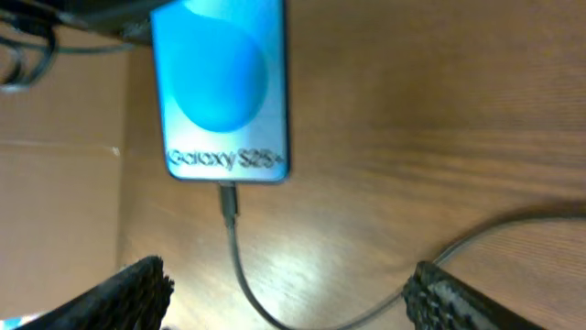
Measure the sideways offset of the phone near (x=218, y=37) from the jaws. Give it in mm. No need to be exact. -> Left: 37 millimetres.
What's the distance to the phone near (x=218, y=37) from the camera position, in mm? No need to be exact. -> About 150 millimetres.
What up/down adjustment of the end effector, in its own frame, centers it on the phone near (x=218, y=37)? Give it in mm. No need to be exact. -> Up: 67 millimetres.
